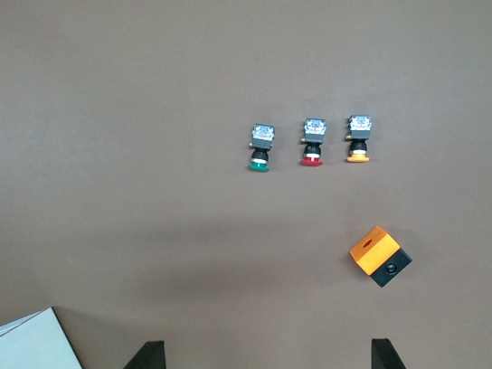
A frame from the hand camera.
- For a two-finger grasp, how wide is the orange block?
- Approximately 72 millimeters.
